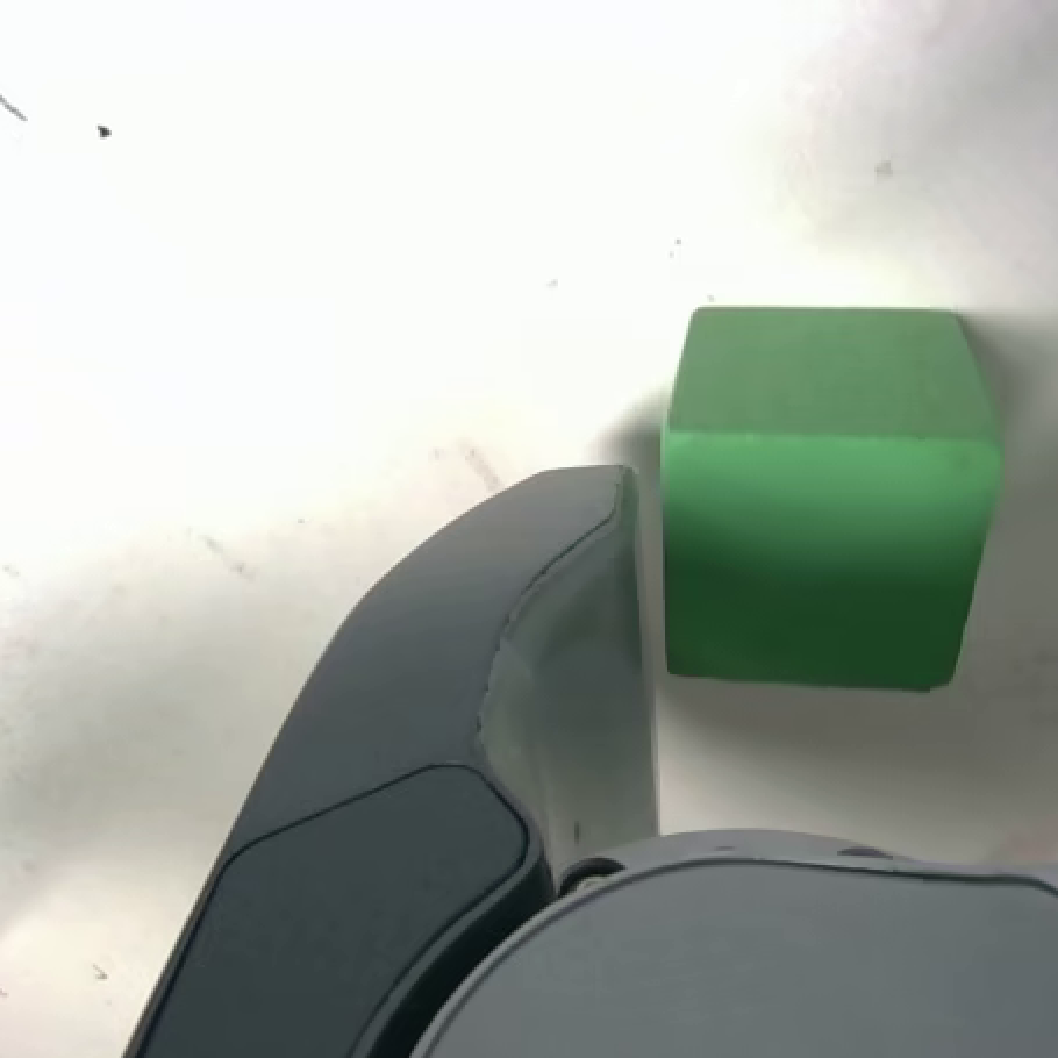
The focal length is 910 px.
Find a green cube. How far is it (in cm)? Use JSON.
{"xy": [831, 440], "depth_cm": 10.4}
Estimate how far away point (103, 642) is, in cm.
20.7
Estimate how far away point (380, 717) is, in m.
0.081
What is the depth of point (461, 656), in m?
0.086
